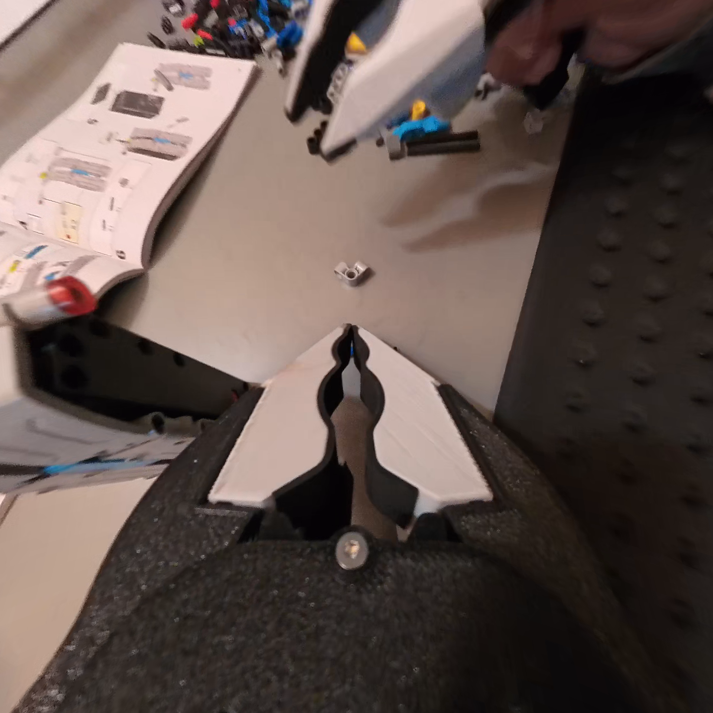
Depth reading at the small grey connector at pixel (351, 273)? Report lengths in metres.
0.176
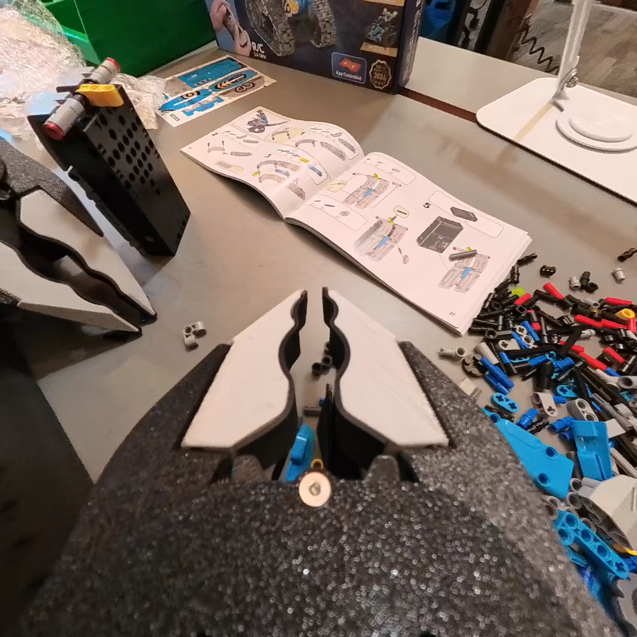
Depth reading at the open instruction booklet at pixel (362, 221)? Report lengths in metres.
0.239
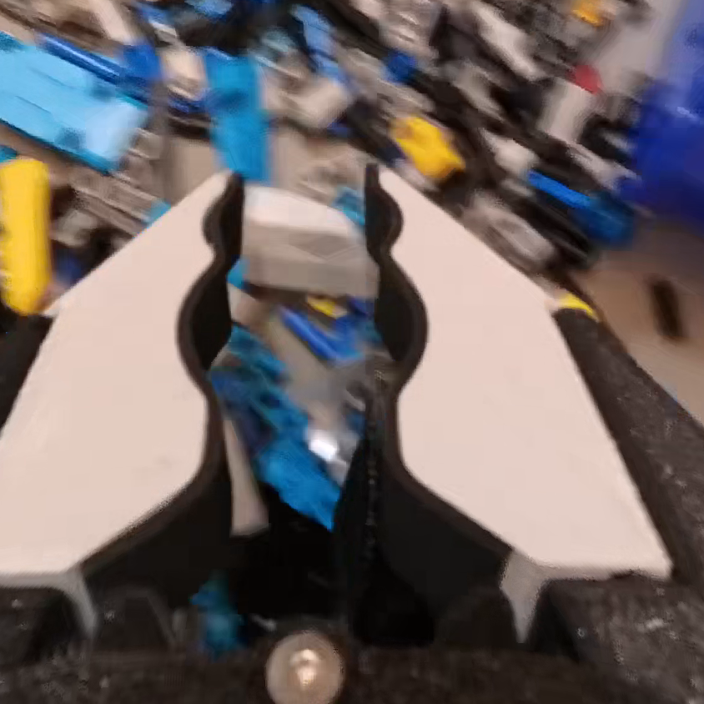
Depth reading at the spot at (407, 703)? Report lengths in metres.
0.055
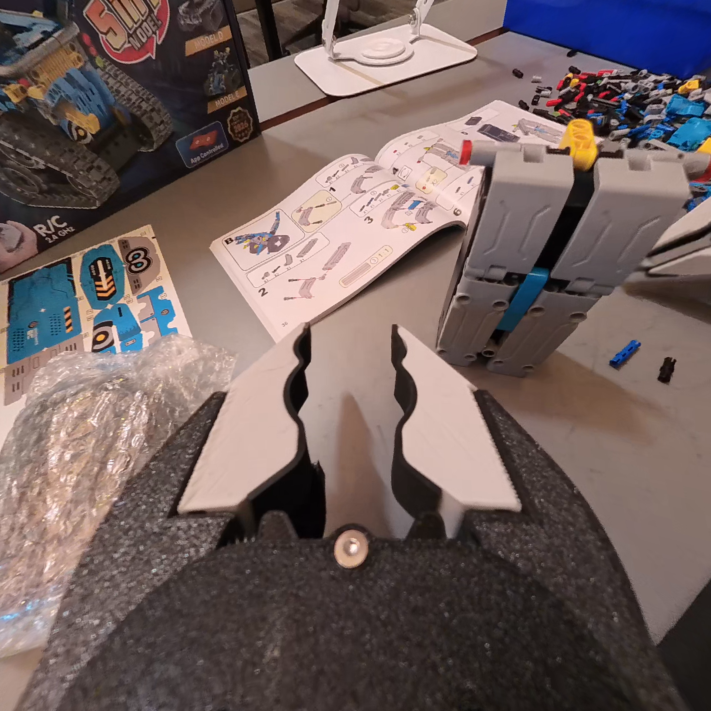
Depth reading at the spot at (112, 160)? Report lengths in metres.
0.264
